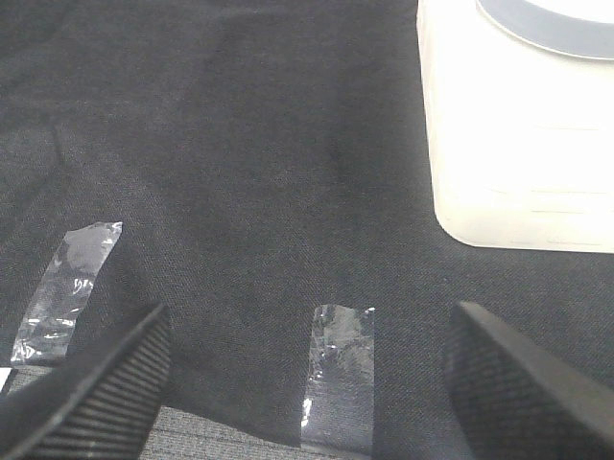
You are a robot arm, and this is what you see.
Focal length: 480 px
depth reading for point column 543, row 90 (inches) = 9.5
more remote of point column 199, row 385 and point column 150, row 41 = point column 150, row 41
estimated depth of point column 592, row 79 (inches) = 9.1
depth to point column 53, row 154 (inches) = 17.3
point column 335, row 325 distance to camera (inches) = 13.6
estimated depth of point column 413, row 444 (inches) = 11.9
